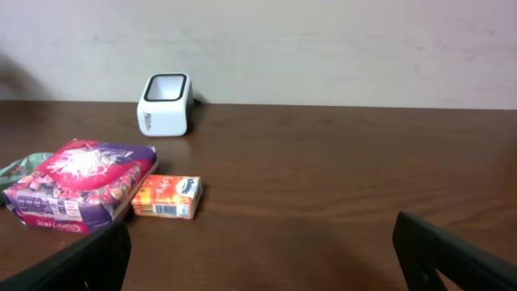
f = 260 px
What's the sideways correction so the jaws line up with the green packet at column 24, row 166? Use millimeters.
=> Around 314 millimeters to the left.
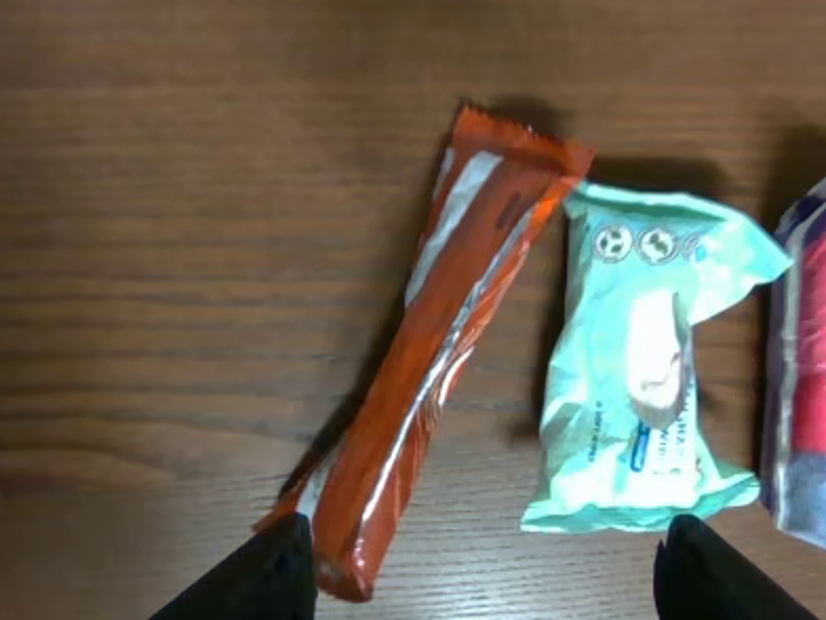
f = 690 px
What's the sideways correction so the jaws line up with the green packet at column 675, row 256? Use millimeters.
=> Around 63 millimeters to the right.
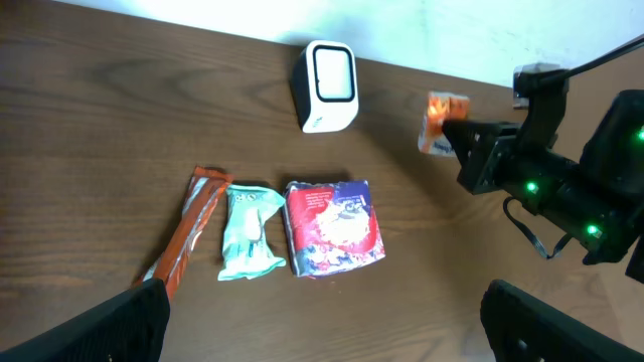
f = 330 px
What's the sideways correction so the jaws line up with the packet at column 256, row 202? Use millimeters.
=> Around 88 millimeters to the left.
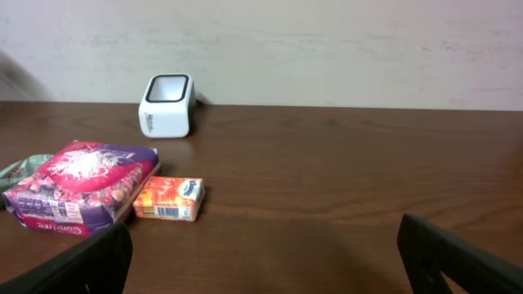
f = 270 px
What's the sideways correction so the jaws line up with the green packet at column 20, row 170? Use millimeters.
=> Around 319 millimeters to the left.
